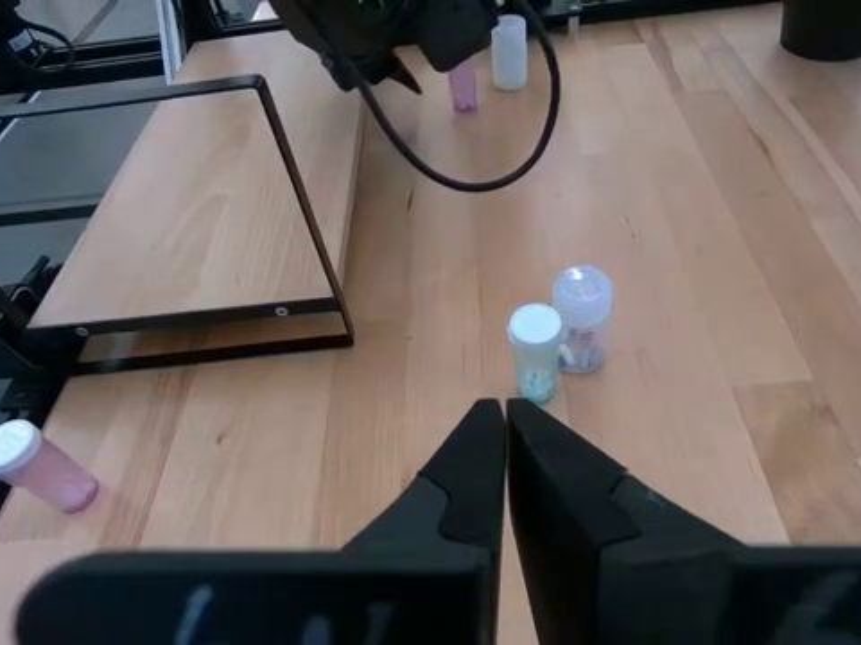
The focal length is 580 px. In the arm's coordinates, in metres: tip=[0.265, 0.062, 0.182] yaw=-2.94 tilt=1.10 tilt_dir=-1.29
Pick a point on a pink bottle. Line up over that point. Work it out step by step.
Pink bottle: pixel (22, 457)
Spot straight below the gripper: below the image
Gap right in the image ≈ -0.248 m
Gap up in the image ≈ 0.079 m
Image right, in the arm's axes = (cos(yaw), sin(yaw)) = (cos(-2.94), sin(-2.94)) = (-0.980, -0.200)
Image up, in the arm's axes = (-sin(yaw), cos(yaw)) = (0.200, -0.980)
Move = gap right · image right + gap up · image up = -0.248 · (-0.980, -0.200) + 0.079 · (0.200, -0.980) = (0.259, -0.028) m
Target = tip + move = (0.265, 0.062) + (0.259, -0.028) = (0.524, 0.034) m
Distance to move = √(0.259² + (-0.028)²) = 0.261 m
Already lined up (within 0.02 m)? 0.261 ≥ 0.02, so no
